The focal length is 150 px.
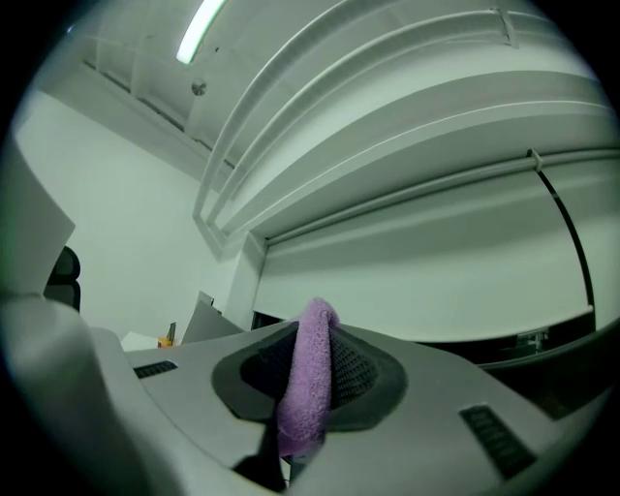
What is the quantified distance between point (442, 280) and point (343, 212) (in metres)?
0.569

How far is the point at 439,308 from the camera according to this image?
37.0 centimetres

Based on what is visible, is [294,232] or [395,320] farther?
[294,232]

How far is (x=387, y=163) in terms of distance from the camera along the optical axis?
0.511 m

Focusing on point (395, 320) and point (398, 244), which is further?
point (398, 244)

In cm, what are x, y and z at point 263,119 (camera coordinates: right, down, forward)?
(-69.5, -187.3, 162.6)

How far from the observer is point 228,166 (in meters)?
2.143

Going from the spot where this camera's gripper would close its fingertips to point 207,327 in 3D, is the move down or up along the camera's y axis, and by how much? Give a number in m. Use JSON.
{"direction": "down", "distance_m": 0.173}

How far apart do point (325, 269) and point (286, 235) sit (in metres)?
0.496

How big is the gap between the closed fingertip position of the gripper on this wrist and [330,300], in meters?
0.598

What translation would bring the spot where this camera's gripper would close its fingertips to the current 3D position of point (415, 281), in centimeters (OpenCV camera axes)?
(37.5, 5.8, 35.4)

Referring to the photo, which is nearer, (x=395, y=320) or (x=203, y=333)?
(x=203, y=333)

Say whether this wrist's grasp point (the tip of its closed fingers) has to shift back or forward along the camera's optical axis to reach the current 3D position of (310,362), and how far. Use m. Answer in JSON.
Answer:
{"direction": "back", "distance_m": 0.030}

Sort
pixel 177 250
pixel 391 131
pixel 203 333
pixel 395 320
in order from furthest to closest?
1. pixel 177 250
2. pixel 391 131
3. pixel 395 320
4. pixel 203 333

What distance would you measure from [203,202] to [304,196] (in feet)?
4.092

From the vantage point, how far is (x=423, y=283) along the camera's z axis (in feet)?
1.431

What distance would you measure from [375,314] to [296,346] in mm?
522

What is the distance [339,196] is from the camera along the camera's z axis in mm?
731

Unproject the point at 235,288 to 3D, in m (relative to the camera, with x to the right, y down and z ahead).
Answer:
(-0.607, 0.297, 1.065)

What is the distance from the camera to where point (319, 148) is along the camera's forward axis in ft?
2.311

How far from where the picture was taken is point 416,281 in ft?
1.500

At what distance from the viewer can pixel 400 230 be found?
1.874 feet

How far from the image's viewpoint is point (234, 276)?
3.543 feet

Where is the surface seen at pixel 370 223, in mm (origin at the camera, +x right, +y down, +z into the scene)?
(286, -135, 690)

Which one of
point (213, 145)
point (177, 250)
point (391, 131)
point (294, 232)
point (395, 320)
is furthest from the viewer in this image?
point (213, 145)

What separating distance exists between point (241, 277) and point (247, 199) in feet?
2.515

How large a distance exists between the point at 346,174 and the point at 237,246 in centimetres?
113.6
